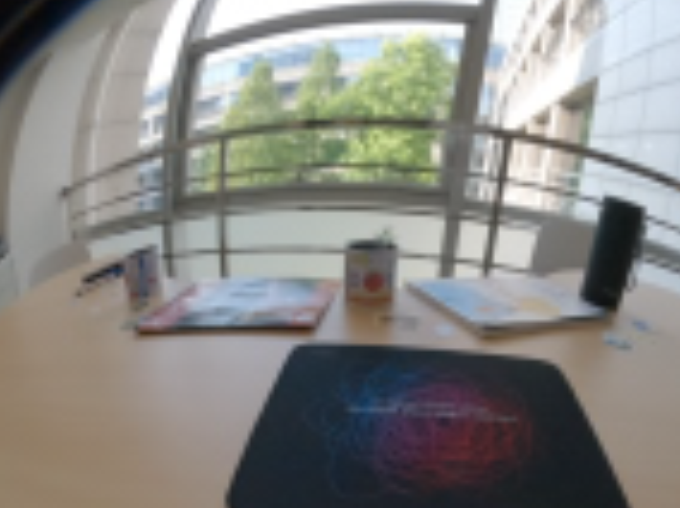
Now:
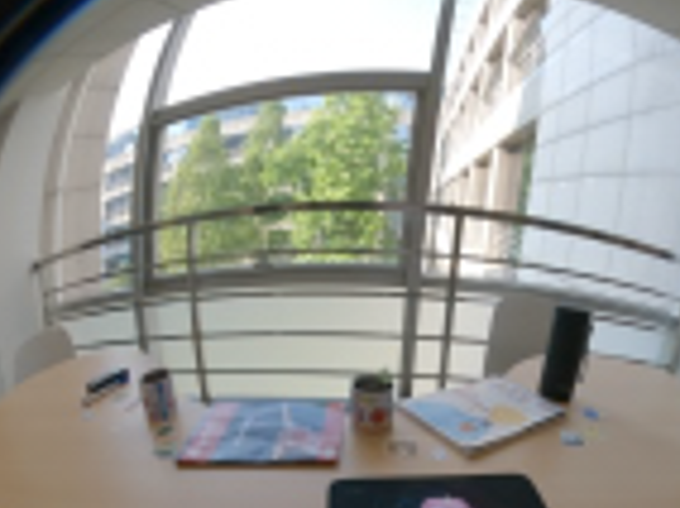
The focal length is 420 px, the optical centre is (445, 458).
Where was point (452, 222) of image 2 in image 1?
[500, 145]
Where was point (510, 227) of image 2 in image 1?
[560, 156]
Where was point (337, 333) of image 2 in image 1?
hidden
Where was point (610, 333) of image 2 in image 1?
[664, 277]
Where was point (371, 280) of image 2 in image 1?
[410, 200]
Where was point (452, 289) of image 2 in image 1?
[496, 213]
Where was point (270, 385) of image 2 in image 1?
hidden
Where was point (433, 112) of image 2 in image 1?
[483, 41]
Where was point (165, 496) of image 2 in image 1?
[111, 362]
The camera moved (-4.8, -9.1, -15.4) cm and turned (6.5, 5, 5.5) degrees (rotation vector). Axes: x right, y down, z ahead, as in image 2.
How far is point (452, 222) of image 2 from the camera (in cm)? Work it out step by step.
Same point in image 1: (500, 145)
Lens distortion: too large to triangulate
Depth: about 167.3 cm
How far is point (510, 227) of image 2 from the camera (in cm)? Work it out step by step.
Same point in image 1: (560, 156)
Lens distortion: too large to triangulate
Depth: about 172.5 cm
